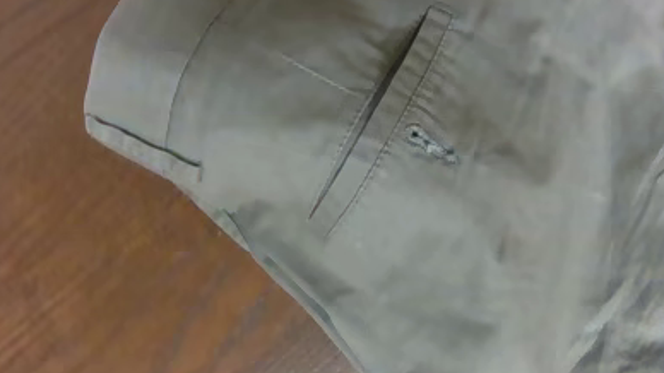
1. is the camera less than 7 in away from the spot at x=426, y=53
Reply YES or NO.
NO
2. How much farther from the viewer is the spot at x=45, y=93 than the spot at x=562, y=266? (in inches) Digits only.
3.2
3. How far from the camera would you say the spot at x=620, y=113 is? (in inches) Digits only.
8.8
